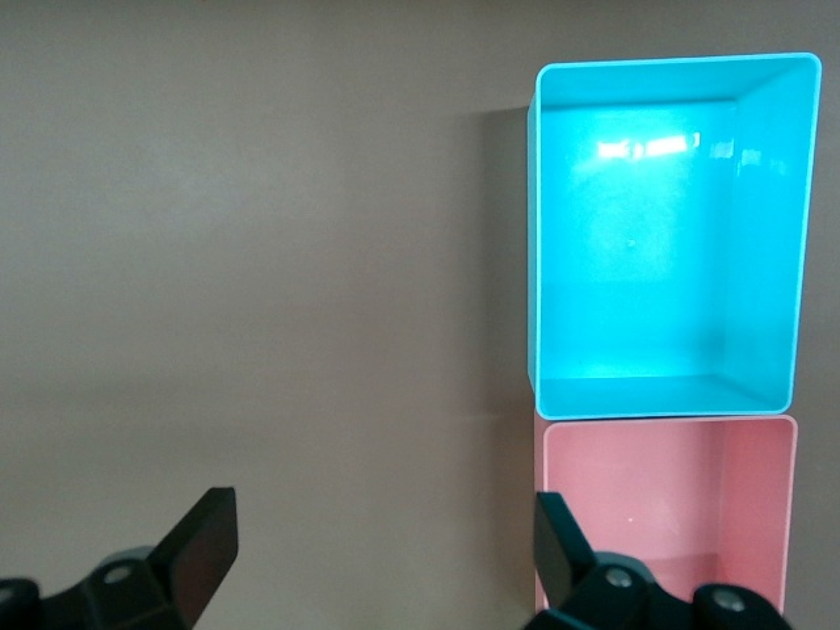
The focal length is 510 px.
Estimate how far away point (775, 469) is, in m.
0.506
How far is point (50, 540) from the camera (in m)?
0.626
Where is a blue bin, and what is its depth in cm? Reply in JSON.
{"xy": [670, 164], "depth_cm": 53.9}
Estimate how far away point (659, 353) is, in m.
0.572
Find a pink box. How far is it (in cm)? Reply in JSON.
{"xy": [687, 495], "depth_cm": 59.5}
